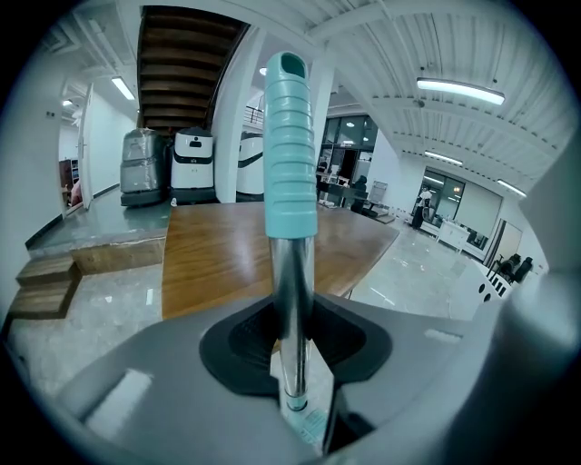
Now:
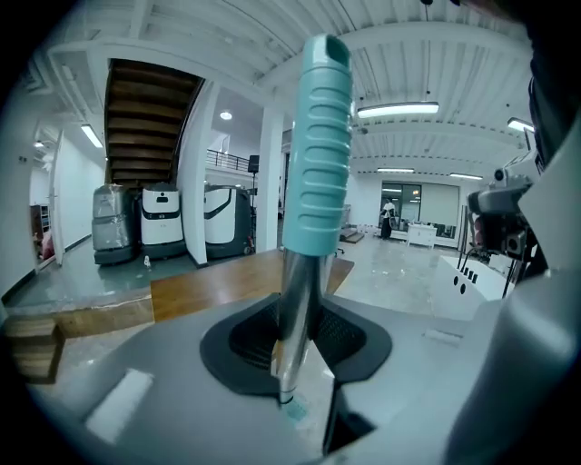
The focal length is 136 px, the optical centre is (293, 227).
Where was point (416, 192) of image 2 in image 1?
[457, 190]
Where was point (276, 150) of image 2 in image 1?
[323, 103]
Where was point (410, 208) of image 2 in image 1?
[448, 205]
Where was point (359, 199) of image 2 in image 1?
[397, 180]
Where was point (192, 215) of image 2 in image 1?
[225, 164]
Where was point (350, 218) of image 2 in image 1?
[384, 198]
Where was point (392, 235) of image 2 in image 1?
[423, 227]
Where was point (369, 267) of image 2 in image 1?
[394, 251]
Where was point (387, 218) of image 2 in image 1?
[421, 207]
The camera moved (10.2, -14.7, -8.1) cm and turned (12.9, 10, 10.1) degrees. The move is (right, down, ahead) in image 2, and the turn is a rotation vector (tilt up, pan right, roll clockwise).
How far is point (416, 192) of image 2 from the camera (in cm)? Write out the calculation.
In image 1: (457, 190)
Lens distortion: too large to triangulate
Depth by eye ≈ 442.9 cm
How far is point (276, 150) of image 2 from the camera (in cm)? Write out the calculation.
In image 1: (323, 103)
Lens distortion: too large to triangulate
Depth by eye ≈ 177.4 cm
